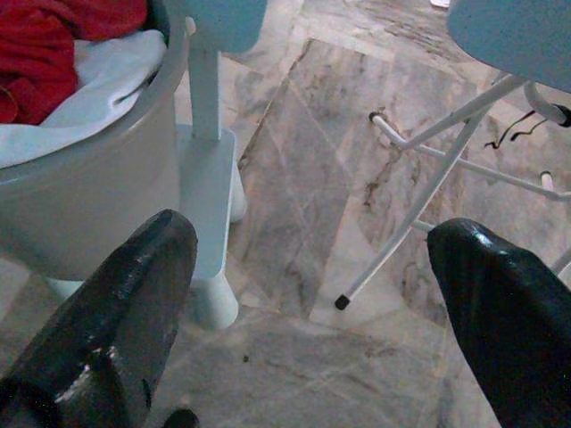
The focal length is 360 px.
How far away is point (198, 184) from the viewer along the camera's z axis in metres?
0.588

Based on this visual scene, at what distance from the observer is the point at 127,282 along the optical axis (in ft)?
0.208

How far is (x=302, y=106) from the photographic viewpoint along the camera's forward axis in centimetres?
107.0

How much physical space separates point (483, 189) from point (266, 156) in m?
0.622

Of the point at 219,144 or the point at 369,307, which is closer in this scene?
the point at 219,144

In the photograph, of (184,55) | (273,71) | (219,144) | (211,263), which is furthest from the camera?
(273,71)

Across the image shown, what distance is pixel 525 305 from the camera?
64mm

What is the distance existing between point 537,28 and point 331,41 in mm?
1176

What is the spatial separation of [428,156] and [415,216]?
0.367 metres

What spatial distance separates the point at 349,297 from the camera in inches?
31.82

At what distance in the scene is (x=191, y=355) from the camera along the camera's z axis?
73.4 centimetres

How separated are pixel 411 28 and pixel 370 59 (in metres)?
0.260

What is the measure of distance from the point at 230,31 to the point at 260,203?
489 mm

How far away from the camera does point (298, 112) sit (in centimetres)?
105.6

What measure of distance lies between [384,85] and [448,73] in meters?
0.257

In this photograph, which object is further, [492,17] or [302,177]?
[302,177]

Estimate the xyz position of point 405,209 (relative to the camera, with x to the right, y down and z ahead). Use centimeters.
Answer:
(31.9, 0.3, 95.8)

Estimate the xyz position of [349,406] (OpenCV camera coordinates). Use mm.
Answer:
(130, 408, 734)

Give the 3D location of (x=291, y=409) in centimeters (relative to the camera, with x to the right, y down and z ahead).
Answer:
(1.0, 40.4, 71.6)

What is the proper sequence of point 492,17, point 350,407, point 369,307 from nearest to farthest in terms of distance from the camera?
point 492,17, point 350,407, point 369,307

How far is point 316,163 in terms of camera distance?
98.5 cm

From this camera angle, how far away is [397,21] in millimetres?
1320

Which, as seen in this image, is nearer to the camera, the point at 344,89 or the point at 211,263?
the point at 211,263
